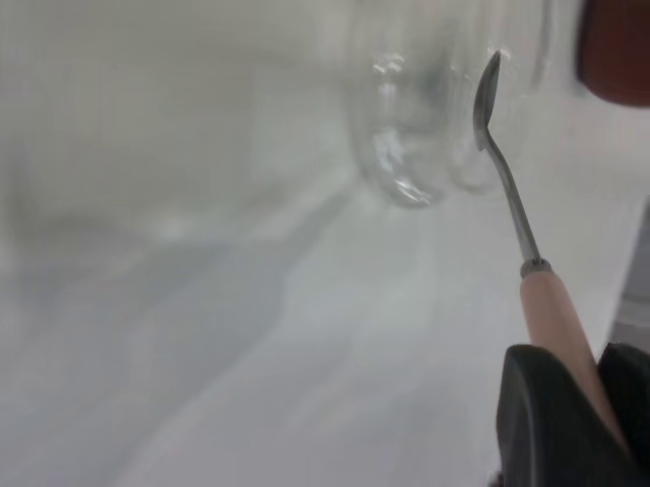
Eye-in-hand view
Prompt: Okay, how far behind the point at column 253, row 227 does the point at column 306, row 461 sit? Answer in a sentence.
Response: That's about 5.3 centimeters.

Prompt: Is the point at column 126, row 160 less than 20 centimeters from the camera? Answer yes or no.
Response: yes

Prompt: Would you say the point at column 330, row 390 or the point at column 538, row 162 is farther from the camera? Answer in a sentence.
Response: I'd go with the point at column 538, row 162.

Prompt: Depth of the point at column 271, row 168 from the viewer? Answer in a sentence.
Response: The camera is 14.5 centimeters from the point at column 271, row 168.

